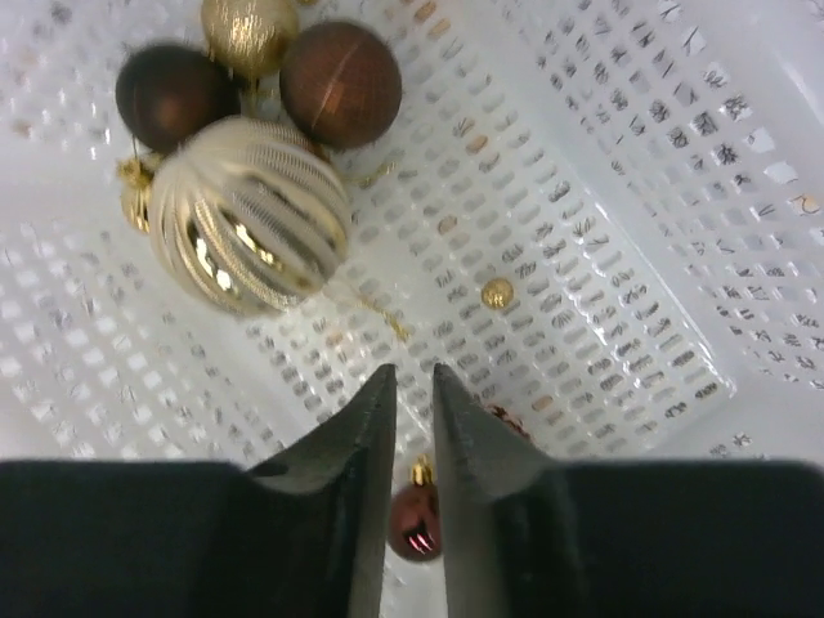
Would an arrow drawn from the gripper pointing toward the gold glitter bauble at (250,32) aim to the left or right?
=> Left
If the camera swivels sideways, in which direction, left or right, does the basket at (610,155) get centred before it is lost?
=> Right
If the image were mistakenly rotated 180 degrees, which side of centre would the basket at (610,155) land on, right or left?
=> Left
